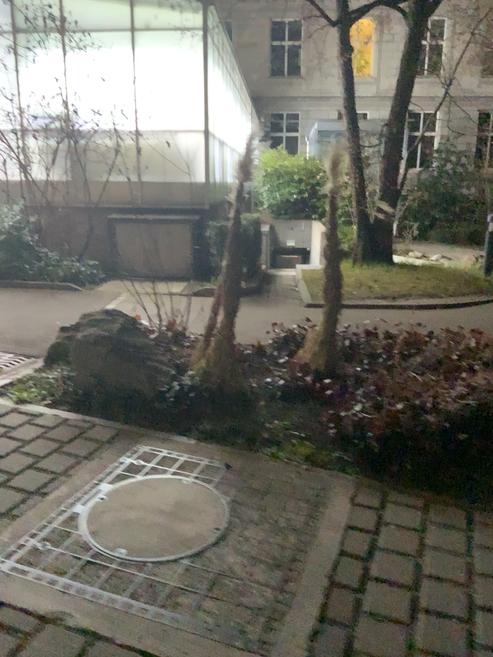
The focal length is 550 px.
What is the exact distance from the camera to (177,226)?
4.68 m

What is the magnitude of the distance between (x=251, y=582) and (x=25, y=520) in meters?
1.05

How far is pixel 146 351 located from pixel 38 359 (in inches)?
46.8

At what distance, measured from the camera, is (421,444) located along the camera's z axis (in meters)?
3.11

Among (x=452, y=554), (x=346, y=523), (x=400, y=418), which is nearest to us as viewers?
(x=452, y=554)

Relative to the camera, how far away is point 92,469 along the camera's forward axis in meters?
2.87

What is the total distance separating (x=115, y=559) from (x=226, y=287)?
189 cm

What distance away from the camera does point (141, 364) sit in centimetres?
377

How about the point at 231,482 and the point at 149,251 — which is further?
the point at 149,251

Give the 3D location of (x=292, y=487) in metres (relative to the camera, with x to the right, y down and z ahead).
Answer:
(0.24, 0.85, 2.81)

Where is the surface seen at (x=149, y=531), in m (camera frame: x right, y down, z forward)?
(-0.42, 0.92, 2.39)

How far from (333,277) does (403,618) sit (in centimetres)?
251

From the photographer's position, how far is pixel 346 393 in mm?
3535

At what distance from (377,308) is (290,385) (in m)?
1.33

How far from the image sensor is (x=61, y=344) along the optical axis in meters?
4.46

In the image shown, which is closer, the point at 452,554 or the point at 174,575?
the point at 174,575

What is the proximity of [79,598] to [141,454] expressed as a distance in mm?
1112

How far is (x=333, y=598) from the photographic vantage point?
6.77 feet

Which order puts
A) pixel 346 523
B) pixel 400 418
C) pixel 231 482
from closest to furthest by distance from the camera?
pixel 346 523 < pixel 231 482 < pixel 400 418

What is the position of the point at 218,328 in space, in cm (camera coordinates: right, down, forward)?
(-18, 5, 370)

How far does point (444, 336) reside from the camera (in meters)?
4.55

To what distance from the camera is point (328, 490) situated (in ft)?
9.15

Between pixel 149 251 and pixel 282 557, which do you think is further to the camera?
pixel 149 251
